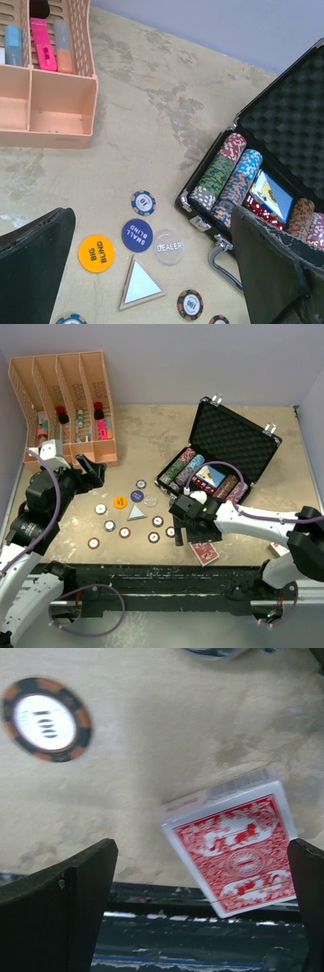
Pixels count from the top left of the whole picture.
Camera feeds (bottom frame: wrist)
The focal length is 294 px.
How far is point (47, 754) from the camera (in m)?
0.15
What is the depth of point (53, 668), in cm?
12.5
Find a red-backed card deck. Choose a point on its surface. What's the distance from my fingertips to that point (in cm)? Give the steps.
Where the fingertips would meet: at (202, 844), depth ≈ 15.0 cm
Red-backed card deck: at (231, 848), depth ≈ 16.4 cm
Forward = object depth - fingertip depth = 16.4 - 15.0 = 1.4 cm
Right of the fingertips ≈ 1.6 cm
Down from the fingertips ≈ 0.3 cm
Distance = sqrt(forward^2 + right^2 + down^2) = sqrt(1.4^2 + 1.6^2 + 0.3^2) = 2.1 cm
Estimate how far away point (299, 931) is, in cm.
23.6
